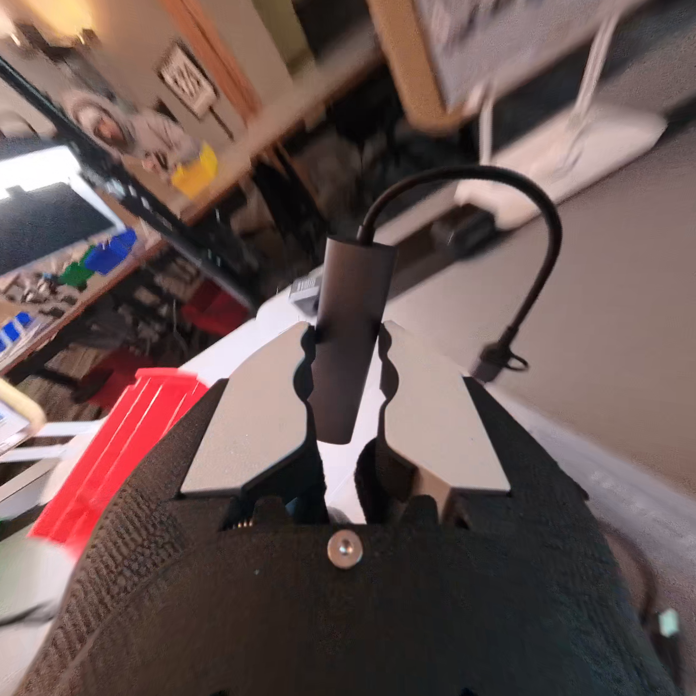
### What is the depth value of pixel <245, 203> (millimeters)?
The camera is 1553 millimetres from pixel <245, 203>.

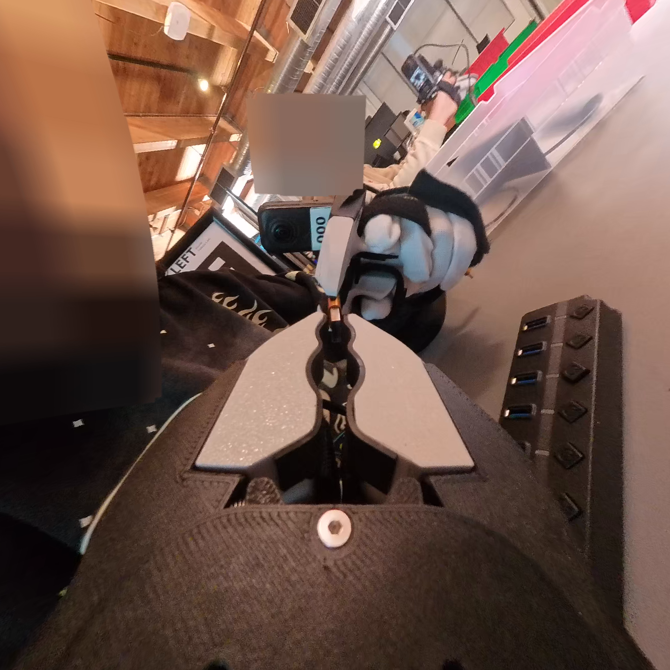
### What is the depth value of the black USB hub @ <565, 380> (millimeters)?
The camera is 147 millimetres from the black USB hub @ <565, 380>.

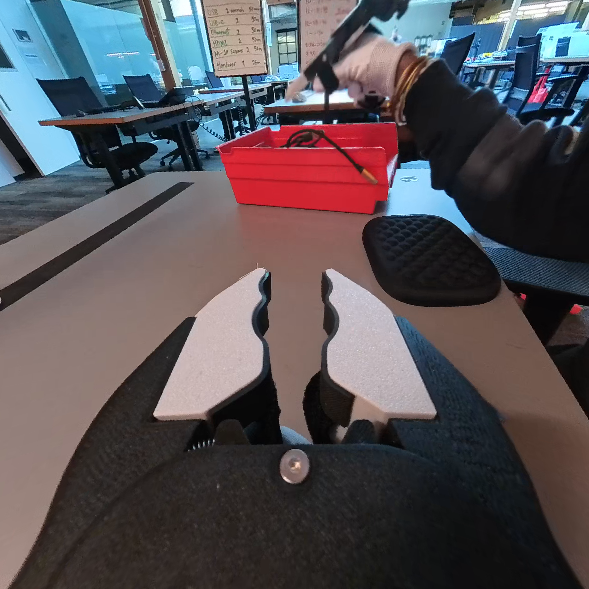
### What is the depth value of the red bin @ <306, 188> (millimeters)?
The camera is 429 millimetres from the red bin @ <306, 188>.

